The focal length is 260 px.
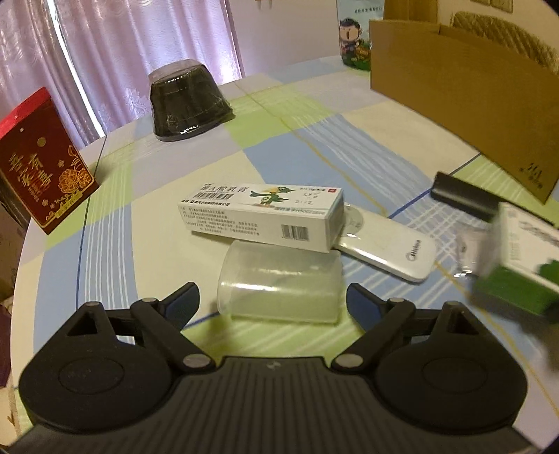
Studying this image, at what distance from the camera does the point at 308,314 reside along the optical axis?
0.15 metres

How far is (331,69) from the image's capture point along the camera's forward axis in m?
0.48

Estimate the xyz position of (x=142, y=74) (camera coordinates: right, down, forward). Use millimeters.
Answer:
(-647, -728, 1010)

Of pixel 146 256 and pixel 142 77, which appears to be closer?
pixel 146 256

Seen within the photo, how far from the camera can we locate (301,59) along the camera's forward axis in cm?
76.2

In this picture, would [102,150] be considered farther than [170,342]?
Yes

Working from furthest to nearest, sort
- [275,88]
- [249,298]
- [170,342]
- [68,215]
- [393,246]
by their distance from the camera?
[275,88] → [68,215] → [393,246] → [249,298] → [170,342]

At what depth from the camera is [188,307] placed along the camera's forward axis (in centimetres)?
12.1

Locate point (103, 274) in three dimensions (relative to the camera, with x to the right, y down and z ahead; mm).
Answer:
(-160, 49, 204)

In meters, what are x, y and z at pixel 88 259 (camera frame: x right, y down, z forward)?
(-0.192, 0.038, 0.219)

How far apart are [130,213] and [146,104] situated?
1.15 metres

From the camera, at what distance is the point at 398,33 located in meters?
0.26

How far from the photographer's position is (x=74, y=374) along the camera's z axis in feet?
0.14

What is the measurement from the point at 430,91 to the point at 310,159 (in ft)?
0.68

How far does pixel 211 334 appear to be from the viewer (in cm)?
16.0

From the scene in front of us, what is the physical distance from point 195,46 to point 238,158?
1.15m

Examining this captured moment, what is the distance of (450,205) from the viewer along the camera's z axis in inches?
7.88

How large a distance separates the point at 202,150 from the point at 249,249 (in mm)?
197

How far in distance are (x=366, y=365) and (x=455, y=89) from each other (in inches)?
13.19

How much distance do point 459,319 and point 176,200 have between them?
0.839ft

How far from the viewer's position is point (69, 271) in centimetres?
21.0

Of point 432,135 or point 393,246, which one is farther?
point 432,135

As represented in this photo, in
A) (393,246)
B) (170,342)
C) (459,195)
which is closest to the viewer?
(170,342)
